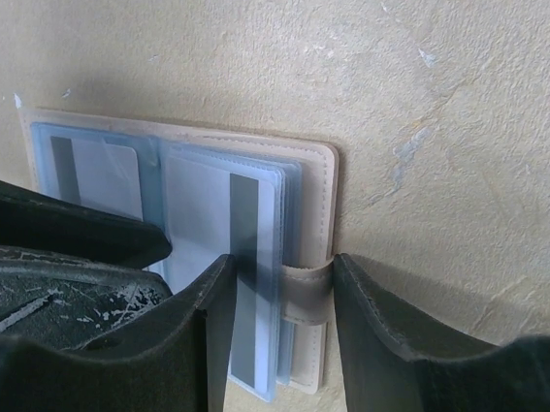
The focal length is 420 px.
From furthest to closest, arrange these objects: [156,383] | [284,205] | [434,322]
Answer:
[284,205] → [434,322] → [156,383]

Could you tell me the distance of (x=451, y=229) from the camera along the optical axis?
5.08 inches

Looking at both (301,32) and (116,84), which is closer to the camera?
(301,32)

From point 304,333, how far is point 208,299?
75mm

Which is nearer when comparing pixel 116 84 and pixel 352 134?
pixel 352 134

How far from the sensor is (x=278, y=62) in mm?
140

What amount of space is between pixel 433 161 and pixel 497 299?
0.05m

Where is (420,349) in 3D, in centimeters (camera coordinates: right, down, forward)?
(2.3, 2.3, 6.6)

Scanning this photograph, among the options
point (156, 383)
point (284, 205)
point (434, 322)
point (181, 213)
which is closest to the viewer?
point (156, 383)

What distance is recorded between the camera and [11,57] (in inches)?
7.96

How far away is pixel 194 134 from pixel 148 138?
1.8 centimetres

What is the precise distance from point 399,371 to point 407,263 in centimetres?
8.3

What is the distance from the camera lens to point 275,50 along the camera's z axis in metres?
0.14

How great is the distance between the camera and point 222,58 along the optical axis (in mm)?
150

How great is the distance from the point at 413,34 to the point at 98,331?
5.06 inches

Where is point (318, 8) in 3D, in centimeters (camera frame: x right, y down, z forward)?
(1.3, -6.0, 12.9)

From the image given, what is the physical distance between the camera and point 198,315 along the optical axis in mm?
91

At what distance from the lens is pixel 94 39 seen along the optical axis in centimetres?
17.5

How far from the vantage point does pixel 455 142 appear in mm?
122

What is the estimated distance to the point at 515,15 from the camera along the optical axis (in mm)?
106

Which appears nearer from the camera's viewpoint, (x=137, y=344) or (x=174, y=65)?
(x=137, y=344)

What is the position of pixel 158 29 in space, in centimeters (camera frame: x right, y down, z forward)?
(-4.3, -6.5, 15.9)

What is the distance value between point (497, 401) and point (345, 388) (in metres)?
0.08
